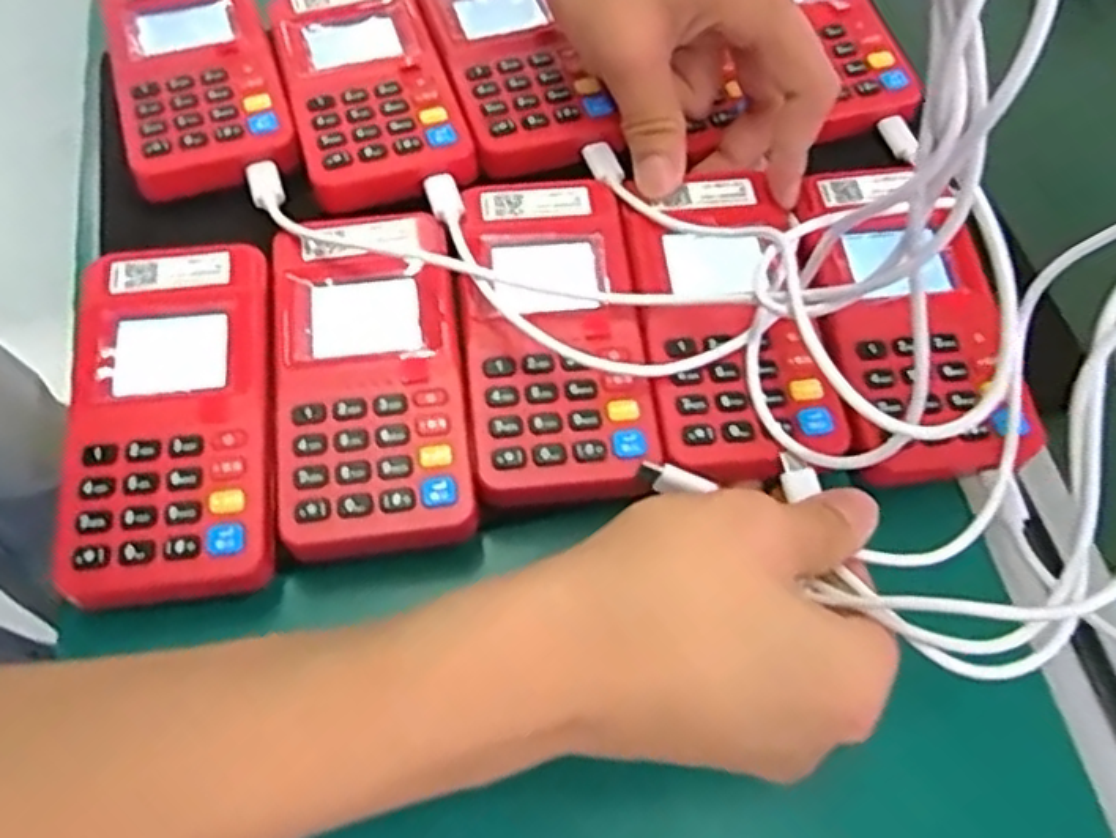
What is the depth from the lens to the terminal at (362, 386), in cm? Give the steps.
Edges: (344, 221), (382, 553)
Physical span parallel to the image plane: about 11.2 cm
Apparent span = sqrt((382 - 344)^2 + (553 - 221)^2) = 334 px
Focal length: about 910 px
Depth = focal length * physical span / apparent span = 910 * 11.2 / 334 = 30.5 cm
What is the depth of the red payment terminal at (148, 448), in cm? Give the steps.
Edges: (160, 248), (169, 602)
Physical span parallel to the image plane: about 11.4 cm
Apparent span = sqrt((169 - 160)^2 + (602 - 248)^2) = 354 px
Depth = focal length * physical span / apparent span = 910 * 11.4 / 354 = 29.3 cm
